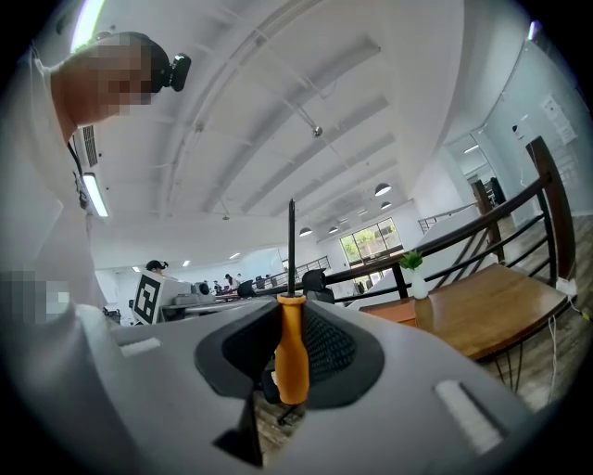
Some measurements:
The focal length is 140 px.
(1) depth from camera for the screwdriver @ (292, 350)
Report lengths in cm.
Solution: 10.1 centimetres.
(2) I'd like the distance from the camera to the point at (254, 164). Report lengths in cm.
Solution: 336.5 centimetres.
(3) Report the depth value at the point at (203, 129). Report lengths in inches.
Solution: 64.8 inches.
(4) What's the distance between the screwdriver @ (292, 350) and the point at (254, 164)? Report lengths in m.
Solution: 3.891 metres.
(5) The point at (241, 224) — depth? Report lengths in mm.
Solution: 5523 millimetres.
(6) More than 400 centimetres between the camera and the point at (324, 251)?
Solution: Yes.
